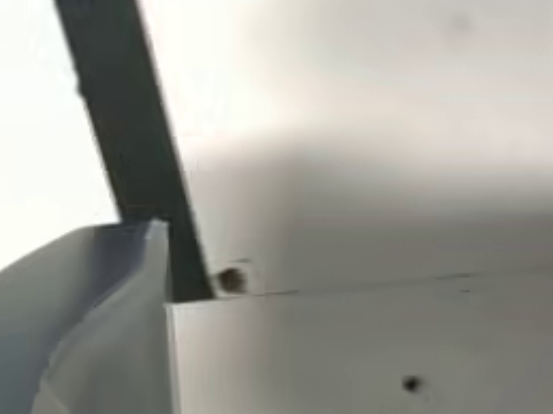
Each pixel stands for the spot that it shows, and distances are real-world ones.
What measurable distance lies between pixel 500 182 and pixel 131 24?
94 millimetres

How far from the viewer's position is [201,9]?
194 mm

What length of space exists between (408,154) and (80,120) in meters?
0.080

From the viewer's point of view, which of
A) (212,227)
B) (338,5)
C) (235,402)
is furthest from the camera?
(235,402)

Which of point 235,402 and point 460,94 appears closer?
point 460,94

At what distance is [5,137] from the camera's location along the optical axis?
8.31 inches

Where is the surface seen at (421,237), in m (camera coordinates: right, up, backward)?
(0.036, -0.008, -0.216)

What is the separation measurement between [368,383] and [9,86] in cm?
12.6

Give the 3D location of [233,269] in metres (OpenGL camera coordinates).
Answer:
(-0.012, -0.017, -0.224)

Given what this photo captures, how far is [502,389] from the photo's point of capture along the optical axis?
0.234m

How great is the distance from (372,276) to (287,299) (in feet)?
0.077

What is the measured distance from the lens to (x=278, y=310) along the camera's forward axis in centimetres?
22.8

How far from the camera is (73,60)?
201 mm

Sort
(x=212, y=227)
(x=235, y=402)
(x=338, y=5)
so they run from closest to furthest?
(x=338, y=5), (x=212, y=227), (x=235, y=402)

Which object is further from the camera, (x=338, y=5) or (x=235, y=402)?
(x=235, y=402)

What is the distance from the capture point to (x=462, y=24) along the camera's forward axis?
0.632 feet

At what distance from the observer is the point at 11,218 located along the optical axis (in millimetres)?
221

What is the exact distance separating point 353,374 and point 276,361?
0.022m

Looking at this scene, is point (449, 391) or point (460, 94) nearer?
point (460, 94)

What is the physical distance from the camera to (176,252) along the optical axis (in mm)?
223

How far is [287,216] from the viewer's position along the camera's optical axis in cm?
21.6

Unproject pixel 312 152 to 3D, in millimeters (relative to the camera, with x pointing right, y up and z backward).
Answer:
(8, 13, -208)

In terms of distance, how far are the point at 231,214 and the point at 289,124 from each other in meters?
0.028
